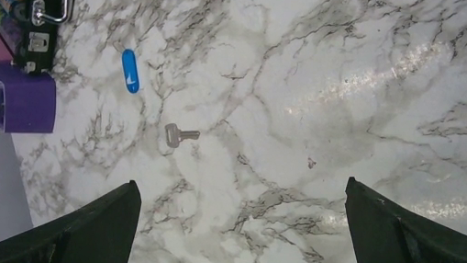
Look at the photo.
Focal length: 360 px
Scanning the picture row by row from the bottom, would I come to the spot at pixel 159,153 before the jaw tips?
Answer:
no
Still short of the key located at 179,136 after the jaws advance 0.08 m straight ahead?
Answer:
yes
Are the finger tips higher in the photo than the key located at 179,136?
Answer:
no
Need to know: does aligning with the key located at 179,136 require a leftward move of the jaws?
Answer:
yes
